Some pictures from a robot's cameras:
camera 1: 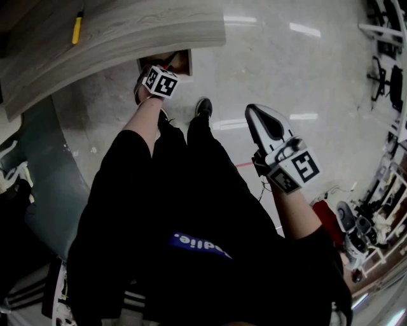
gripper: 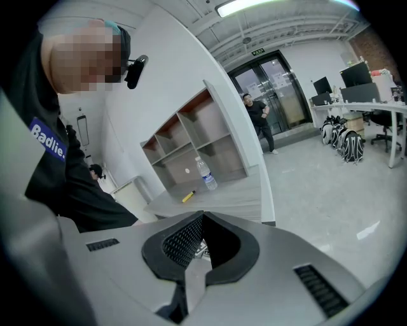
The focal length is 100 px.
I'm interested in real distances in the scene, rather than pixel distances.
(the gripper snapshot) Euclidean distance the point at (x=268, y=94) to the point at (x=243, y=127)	122 inches
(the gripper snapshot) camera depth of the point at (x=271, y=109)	98 inches
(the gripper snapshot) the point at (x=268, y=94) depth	91 inches
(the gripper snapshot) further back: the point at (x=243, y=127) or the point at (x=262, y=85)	The point at (x=262, y=85)
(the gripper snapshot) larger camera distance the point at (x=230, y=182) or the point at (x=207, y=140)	The point at (x=207, y=140)
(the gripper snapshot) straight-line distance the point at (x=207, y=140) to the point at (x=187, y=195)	16 inches
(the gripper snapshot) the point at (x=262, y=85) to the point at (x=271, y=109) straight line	32 inches
